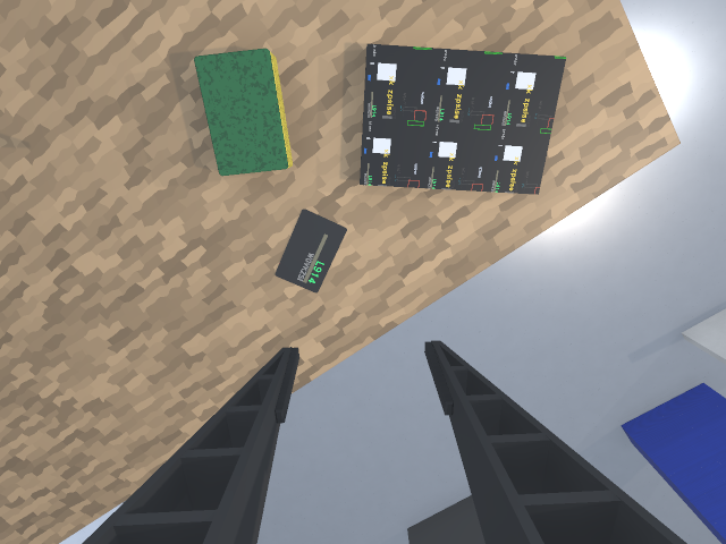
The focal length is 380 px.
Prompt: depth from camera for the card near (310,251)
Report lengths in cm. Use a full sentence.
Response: From where the picture was taken, the card near (310,251) is about 43.2 cm away.

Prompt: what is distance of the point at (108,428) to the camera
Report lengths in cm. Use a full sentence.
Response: The camera's distance to the point at (108,428) comes out to 51.1 cm.

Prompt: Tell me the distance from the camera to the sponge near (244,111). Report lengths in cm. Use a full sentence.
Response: Measured from the camera, the sponge near (244,111) is 35.4 cm away.

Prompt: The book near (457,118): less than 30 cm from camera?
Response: No

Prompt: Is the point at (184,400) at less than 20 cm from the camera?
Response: No

